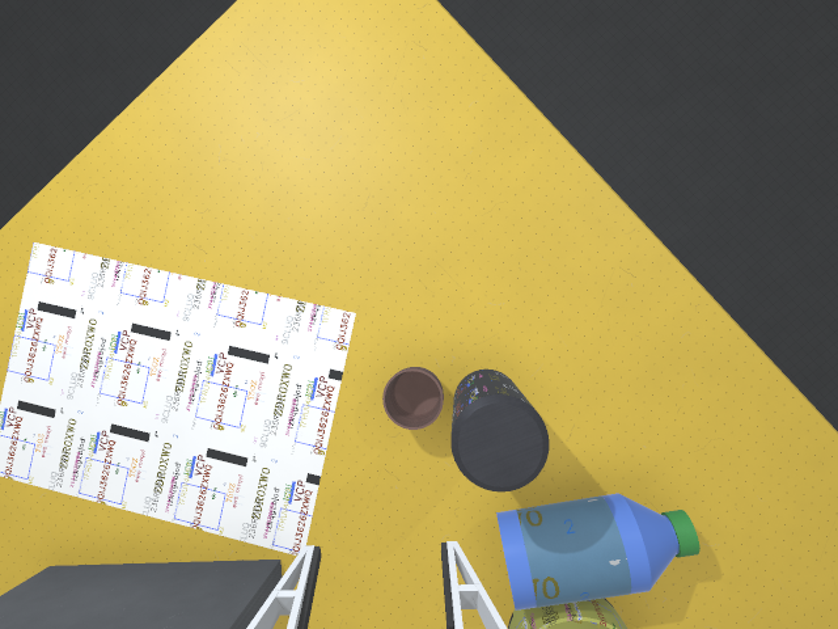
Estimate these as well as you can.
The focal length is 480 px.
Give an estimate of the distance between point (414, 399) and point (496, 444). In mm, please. 140 mm.
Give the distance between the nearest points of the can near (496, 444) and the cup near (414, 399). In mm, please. 8 mm.
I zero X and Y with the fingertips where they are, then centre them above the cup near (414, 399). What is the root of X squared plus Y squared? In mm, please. 13 mm.
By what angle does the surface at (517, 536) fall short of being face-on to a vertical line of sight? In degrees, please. 51 deg.
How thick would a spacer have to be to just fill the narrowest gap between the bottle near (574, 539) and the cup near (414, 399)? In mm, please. 85 mm.
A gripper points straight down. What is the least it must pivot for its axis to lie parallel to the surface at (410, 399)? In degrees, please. 90 deg.
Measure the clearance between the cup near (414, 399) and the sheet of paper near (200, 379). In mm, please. 44 mm.
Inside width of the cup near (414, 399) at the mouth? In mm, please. 42 mm.
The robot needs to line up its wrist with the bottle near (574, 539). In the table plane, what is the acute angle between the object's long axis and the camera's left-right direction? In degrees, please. 11 deg.
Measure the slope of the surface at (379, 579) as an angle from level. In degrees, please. 0 deg.
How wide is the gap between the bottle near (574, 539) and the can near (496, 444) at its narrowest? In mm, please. 53 mm.
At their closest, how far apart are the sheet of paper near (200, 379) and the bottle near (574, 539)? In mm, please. 146 mm.
